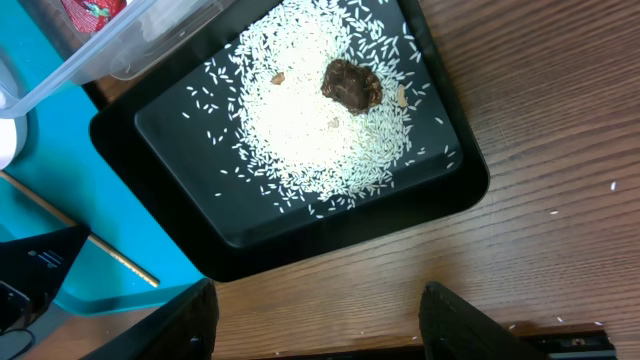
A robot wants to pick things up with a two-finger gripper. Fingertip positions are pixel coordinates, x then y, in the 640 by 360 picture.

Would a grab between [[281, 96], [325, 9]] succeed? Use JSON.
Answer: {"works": false, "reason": "misses"}

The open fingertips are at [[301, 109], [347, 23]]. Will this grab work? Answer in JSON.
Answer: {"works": false, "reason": "slips"}

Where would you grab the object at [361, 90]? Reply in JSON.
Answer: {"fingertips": [[324, 123], [374, 40]]}

